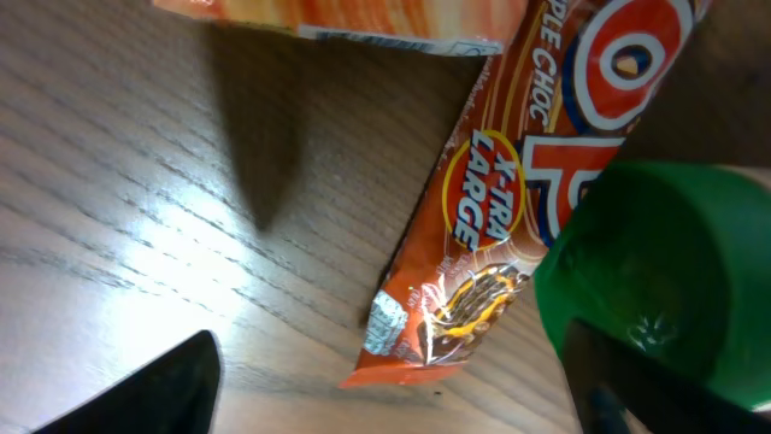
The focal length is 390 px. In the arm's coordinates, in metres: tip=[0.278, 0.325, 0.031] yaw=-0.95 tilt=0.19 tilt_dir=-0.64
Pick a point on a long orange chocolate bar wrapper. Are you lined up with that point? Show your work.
Long orange chocolate bar wrapper: pixel (506, 181)
Spot straight below the gripper: (360, 274)
Error right in the picture ~ 0.038 m
Error up in the picture ~ 0.037 m
Picture right, in the arm's axes = (cos(yaw), sin(yaw)) = (cos(-0.95), sin(-0.95)) = (0.582, -0.813)
Picture up, in the arm's axes = (-sin(yaw), cos(yaw)) = (0.813, 0.582)
Move = error right * picture right + error up * picture up = 0.038 * (0.582, -0.813) + 0.037 * (0.813, 0.582) = (0.052, -0.009) m
Target = tip + move = (0.278, 0.325) + (0.052, -0.009) = (0.330, 0.316) m
Length of the move = sqrt(0.052**2 + (-0.009)**2) = 0.053 m
Lined up (within 0.02 m)? 0.053 >= 0.02, so no
